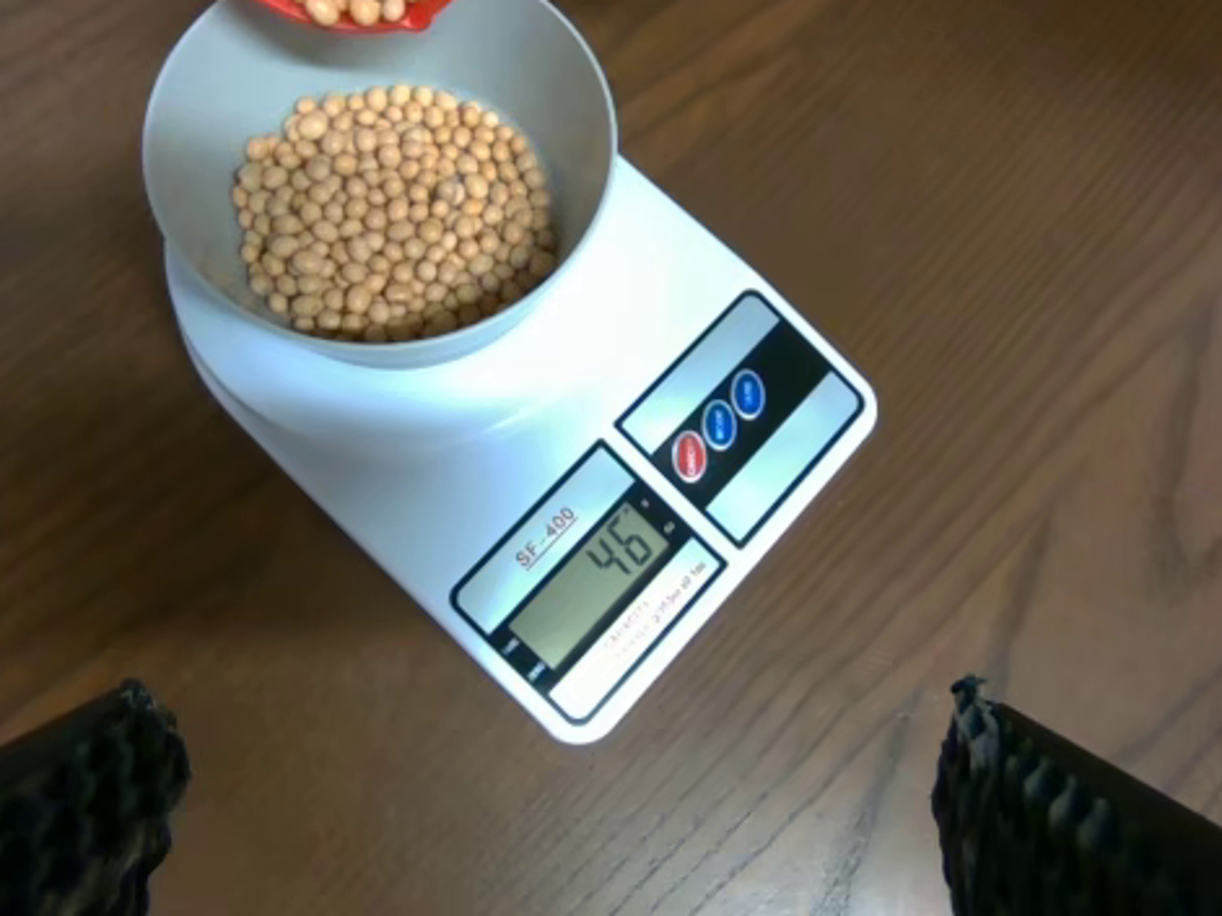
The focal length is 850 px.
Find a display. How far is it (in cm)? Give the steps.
Pixel: (616, 556)
Endpoints: (532, 646), (646, 523)
Apparent size = √((646 − 532)² + (646 − 523)²) = 168 px
Actual size ≈ 5.1 cm
Distance from the camera = focal length × actual size ÷ apparent size = 850 × 5.1 ÷ 168 = 25.8 cm
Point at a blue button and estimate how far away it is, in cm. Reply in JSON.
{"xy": [748, 382], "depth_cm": 27.3}
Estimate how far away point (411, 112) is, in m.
0.260
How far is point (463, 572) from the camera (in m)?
0.247
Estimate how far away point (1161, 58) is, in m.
0.349
